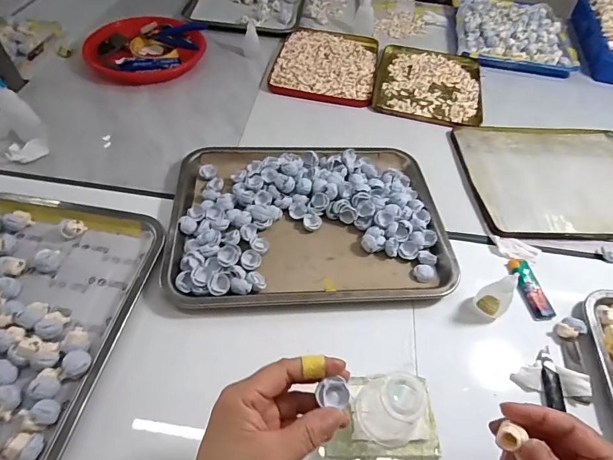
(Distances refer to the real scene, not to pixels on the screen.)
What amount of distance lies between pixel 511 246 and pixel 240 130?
44.5cm

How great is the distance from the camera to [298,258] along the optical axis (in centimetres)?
46.3

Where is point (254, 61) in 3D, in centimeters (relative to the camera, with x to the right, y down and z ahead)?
(-10.4, -33.8, 74.3)

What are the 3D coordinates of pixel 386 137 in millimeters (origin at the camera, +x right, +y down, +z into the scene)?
(135, -156, 625)

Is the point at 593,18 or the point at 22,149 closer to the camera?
the point at 22,149

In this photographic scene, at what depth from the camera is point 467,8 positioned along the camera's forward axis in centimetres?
88.5

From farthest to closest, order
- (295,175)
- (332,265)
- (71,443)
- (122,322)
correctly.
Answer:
(295,175) > (332,265) > (122,322) > (71,443)

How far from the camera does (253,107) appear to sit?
25.81 inches

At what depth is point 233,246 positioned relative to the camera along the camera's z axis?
0.447 meters

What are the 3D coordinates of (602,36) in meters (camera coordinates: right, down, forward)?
(0.605, -0.395, 0.758)

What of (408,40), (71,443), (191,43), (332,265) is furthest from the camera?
(408,40)

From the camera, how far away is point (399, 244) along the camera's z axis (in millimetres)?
474

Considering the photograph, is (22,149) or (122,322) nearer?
(122,322)

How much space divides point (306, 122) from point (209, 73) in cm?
23.0

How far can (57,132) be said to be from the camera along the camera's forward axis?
0.587 m

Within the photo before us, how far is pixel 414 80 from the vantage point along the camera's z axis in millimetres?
732

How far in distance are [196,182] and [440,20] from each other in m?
0.750

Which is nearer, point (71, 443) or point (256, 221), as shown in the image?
point (71, 443)

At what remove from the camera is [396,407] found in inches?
11.93

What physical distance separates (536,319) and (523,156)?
29.6 cm

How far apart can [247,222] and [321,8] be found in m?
0.692

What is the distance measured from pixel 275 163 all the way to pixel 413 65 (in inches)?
16.97

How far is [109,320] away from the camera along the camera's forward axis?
1.321 ft
